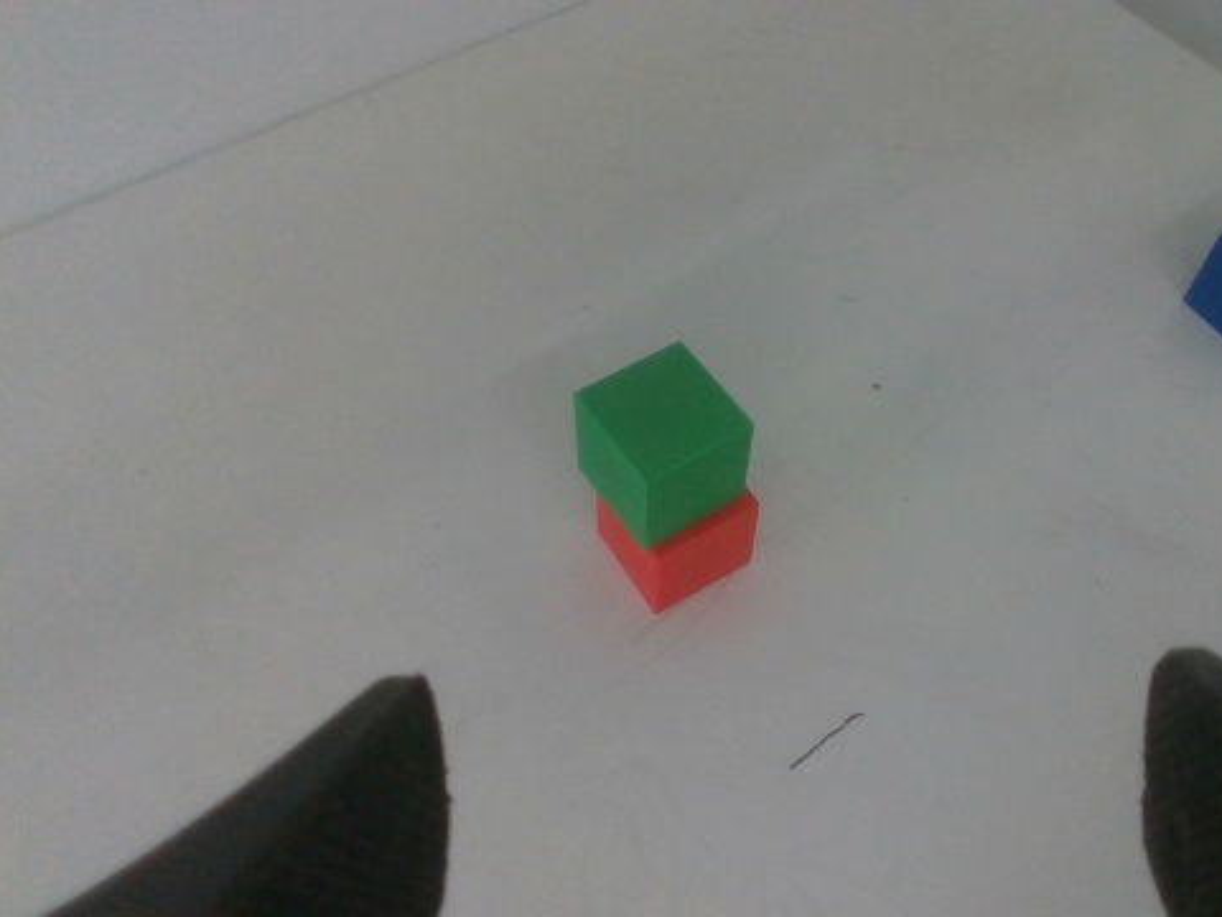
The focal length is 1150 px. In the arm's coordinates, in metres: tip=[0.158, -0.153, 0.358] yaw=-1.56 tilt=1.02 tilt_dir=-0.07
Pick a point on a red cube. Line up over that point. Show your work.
Red cube: at (673, 569)
Spot straight below the gripper: below the image
Offset right in the image ≈ -0.010 m
Offset up in the image ≈ 0.212 m
Image right, in the arm's axes = (cos(yaw), sin(yaw)) = (cos(-1.56), sin(-1.56)) = (0.011, -1.000)
Image up, in the arm's axes = (-sin(yaw), cos(yaw)) = (1.000, 0.011)
Move = offset right × image right + offset up × image up = -0.010 × (0.011, -1.000) + 0.212 × (1.000, 0.011) = (0.212, 0.012) m
Goal = tip + move = (0.158, -0.153) + (0.212, 0.012) = (0.370, -0.141) m
Distance to move = √(0.212² + 0.012²) = 0.212 m
Already lined up (within 0.02 m)? 0.212 ≥ 0.02, so no
